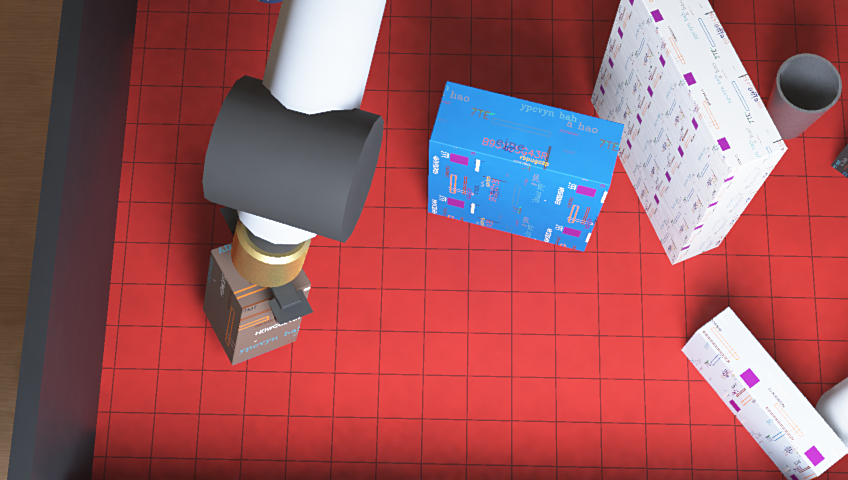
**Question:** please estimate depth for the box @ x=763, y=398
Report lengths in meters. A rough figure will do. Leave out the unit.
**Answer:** 1.3

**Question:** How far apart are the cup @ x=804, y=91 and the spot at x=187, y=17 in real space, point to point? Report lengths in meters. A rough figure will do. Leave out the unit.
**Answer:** 0.7

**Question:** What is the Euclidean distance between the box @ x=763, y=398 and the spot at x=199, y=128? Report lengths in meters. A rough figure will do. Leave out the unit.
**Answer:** 0.7

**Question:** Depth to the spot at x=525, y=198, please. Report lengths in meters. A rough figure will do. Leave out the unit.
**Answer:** 1.3

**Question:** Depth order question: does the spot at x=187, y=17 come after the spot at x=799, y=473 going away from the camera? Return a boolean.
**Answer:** True

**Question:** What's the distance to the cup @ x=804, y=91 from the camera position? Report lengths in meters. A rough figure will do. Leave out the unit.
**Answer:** 1.4

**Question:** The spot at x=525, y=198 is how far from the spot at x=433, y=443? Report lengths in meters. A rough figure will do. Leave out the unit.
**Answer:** 0.3

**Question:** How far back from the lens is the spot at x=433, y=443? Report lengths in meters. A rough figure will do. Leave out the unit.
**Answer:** 1.3

